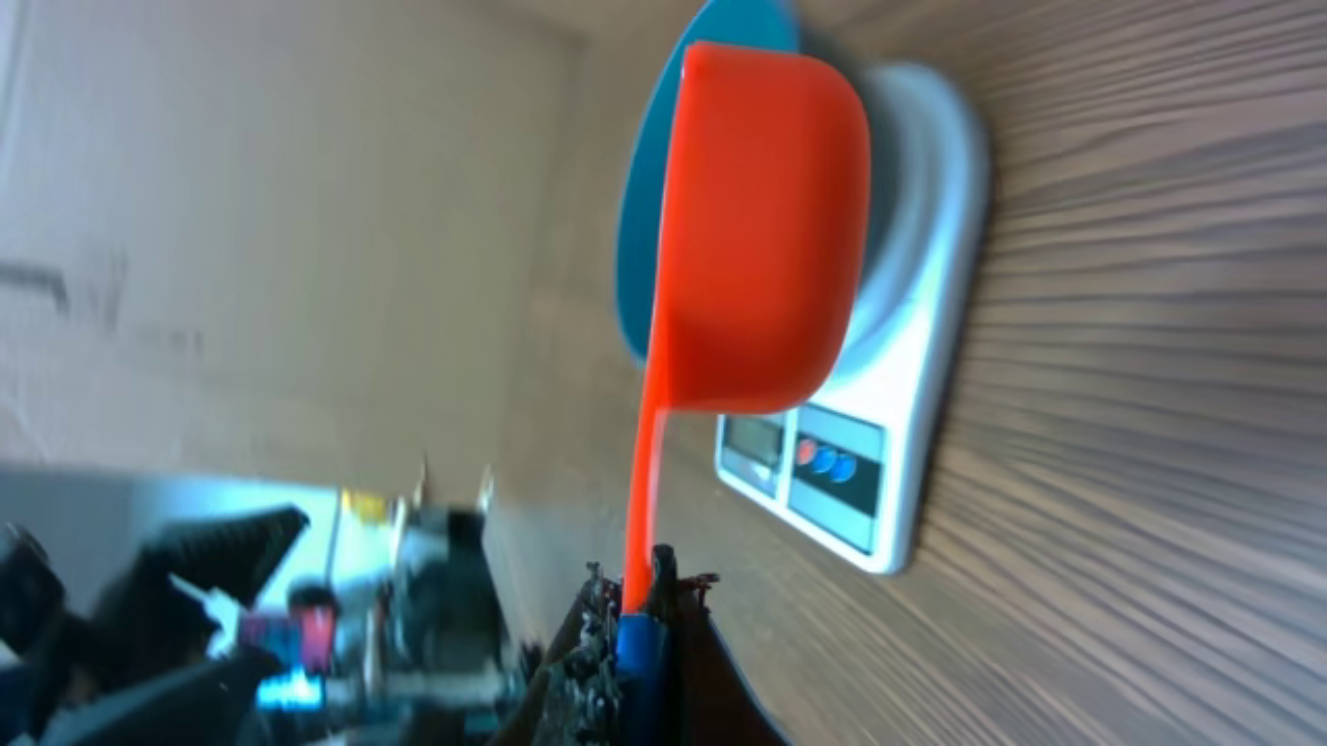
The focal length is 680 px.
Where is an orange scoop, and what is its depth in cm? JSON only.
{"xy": [768, 189], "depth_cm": 9.3}
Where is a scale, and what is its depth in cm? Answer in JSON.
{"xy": [822, 463], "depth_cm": 31.2}
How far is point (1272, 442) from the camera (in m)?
0.175
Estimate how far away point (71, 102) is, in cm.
79.9
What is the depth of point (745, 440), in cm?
37.8
